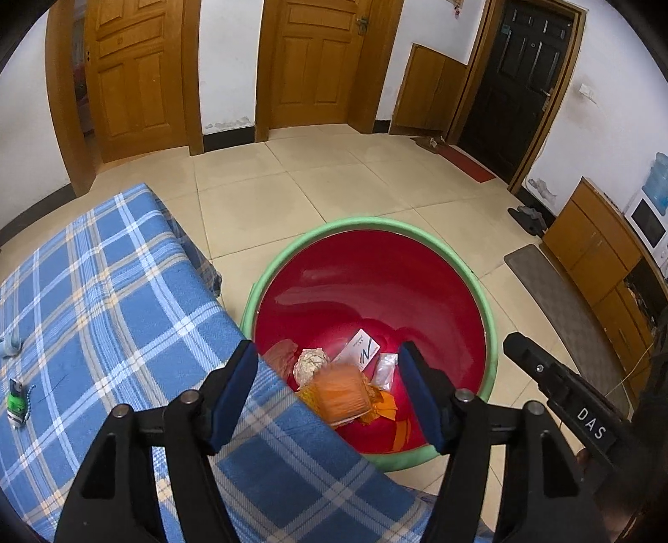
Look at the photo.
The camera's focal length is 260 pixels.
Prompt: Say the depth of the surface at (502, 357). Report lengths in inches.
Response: 30.8

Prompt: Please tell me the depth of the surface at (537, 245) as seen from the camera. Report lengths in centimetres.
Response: 135.4

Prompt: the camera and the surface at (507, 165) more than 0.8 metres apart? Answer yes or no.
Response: Yes

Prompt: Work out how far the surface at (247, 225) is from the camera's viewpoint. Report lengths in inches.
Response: 41.2

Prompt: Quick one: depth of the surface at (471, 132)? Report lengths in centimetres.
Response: 209.9

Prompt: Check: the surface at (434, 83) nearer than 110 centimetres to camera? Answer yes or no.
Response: No

